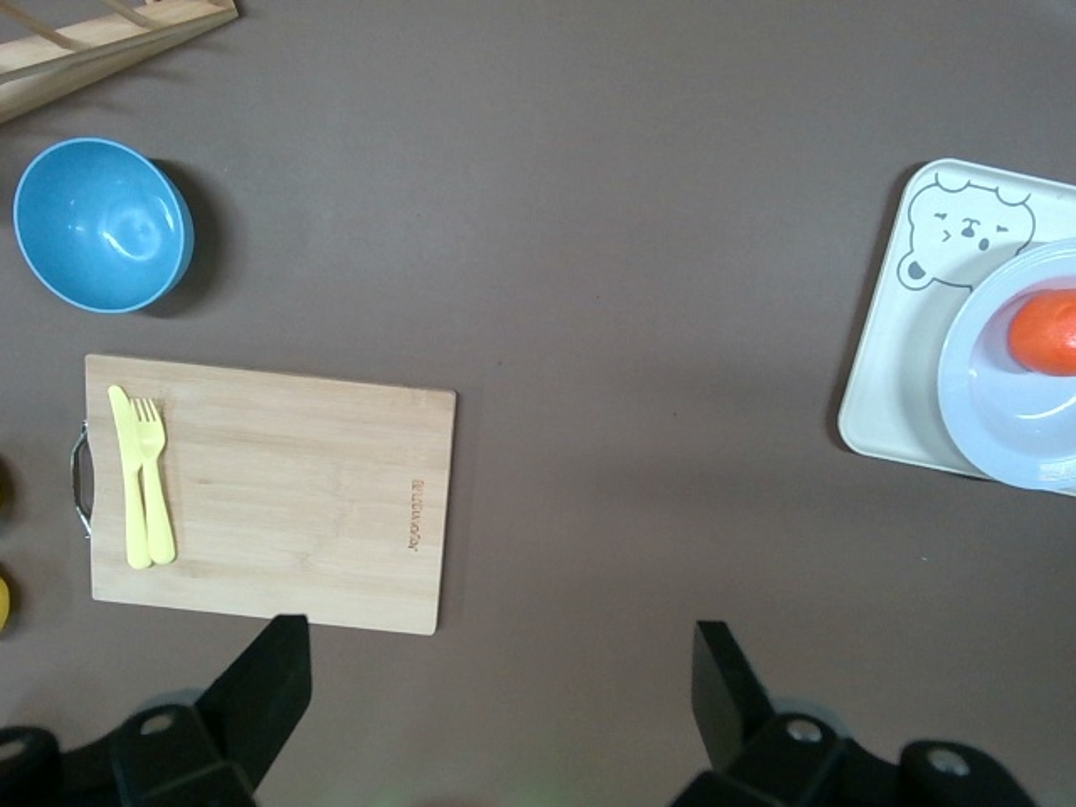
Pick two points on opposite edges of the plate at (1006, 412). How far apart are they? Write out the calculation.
Physical size ≈ 20.5 cm
Edges: (1006, 263), (1006, 483)
Apparent size = 483 - 263 = 220 px
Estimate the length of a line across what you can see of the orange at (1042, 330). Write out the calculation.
Physical size ≈ 6.8 cm
Edges: (1042, 293), (1042, 372)
Apparent size = 372 - 293 = 79 px
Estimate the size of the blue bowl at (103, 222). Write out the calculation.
Physical size ≈ 13.2 cm
Edges: (44, 282), (157, 169)
Apparent size = √((157 - 44)² + (282 - 169)²) = 160 px
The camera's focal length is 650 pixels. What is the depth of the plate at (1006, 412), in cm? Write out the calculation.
Distance from the camera = focal length × physical size / apparent size = 650 × 20.5 / 220 = 60.6 cm
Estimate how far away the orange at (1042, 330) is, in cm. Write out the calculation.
Distance from the camera = focal length × physical size / apparent size = 650 × 6.8 / 79 = 55.9 cm
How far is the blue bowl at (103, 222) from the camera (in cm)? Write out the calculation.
Distance from the camera = focal length × physical size / apparent size = 650 × 13.2 / 160 = 53.6 cm
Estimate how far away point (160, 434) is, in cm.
58.5
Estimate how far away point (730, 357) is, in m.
0.60
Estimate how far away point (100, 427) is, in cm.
58.8
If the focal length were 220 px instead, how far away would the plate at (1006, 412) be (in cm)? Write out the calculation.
Distance from the camera = focal length × physical size / apparent size = 220 × 20.5 / 220 = 20.5 cm
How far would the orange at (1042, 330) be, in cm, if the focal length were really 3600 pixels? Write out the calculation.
Distance from the camera = focal length × physical size / apparent size = 3600 × 6.8 / 79 = 309.9 cm
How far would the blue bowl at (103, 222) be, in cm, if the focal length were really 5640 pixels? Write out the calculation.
Distance from the camera = focal length × physical size / apparent size = 5640 × 13.2 / 160 = 465.3 cm
